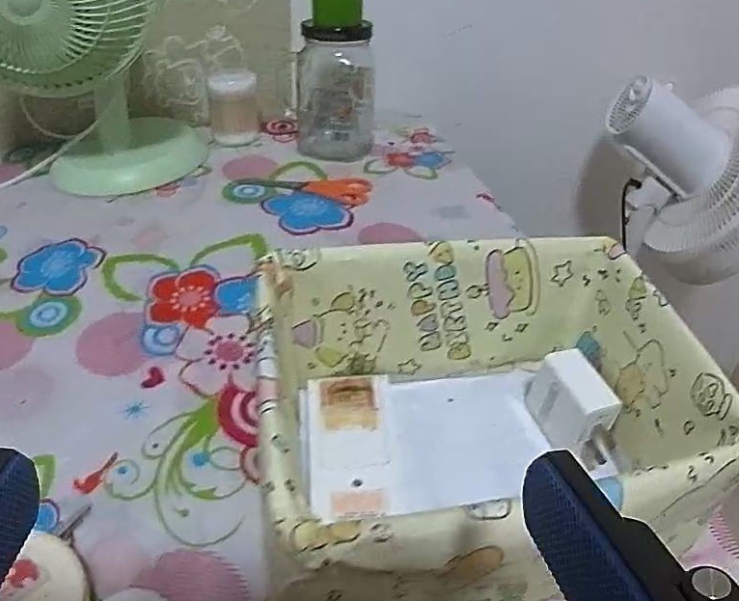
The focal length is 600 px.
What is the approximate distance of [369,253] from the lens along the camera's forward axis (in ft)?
0.941

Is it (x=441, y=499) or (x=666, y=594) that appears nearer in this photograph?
(x=666, y=594)

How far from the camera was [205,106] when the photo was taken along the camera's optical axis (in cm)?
67.9

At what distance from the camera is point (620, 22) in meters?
0.728

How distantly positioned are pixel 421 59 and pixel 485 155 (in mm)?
173

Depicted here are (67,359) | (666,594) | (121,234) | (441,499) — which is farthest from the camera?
(121,234)

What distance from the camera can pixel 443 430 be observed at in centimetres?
31.8

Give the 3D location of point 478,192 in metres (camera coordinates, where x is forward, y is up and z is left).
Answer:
(0.566, 0.103, -0.108)

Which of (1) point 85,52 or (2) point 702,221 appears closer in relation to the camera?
(1) point 85,52

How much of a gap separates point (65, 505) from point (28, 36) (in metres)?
0.369

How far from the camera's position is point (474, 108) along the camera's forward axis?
0.763 metres

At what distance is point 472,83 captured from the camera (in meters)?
0.741

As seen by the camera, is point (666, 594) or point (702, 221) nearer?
point (666, 594)

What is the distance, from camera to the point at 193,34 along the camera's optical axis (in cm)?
62.3

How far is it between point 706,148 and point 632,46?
0.205 metres

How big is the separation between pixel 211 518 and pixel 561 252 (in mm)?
226

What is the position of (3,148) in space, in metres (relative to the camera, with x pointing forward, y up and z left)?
(0.628, 0.194, 0.455)

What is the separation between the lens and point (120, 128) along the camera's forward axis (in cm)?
55.4

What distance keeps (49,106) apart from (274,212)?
0.356 m

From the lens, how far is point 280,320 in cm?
26.5

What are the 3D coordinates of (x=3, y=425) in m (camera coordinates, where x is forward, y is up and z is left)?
(0.298, -0.077, 0.213)

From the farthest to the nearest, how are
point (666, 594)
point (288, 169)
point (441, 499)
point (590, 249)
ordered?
point (288, 169) → point (590, 249) → point (441, 499) → point (666, 594)

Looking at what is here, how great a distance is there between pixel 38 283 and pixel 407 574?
372 millimetres
